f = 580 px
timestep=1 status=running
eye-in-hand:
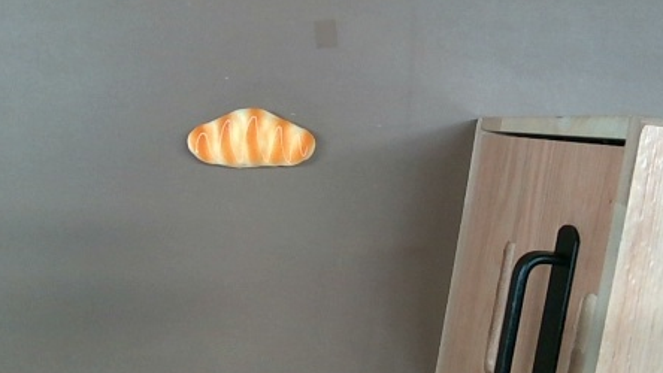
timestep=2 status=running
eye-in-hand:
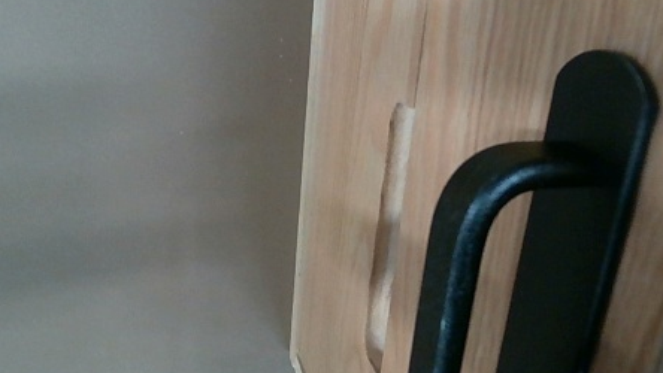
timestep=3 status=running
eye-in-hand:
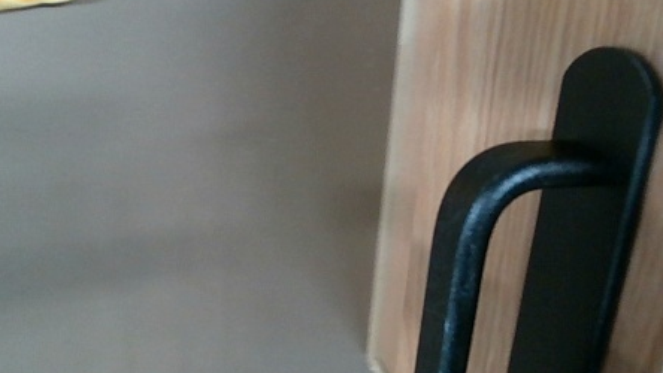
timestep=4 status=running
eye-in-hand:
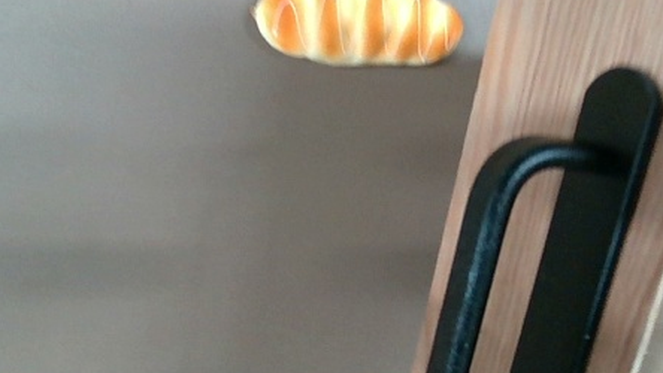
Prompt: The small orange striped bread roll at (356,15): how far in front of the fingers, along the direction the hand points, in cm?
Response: 20.9 centimeters

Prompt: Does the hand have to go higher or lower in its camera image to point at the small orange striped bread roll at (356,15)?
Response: up

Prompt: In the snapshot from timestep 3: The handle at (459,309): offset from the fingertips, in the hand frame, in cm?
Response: right by 4.5 centimeters, up by 2.9 centimeters and back by 3.0 centimeters

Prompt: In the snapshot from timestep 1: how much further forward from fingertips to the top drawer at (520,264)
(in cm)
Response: 22.6 centimeters

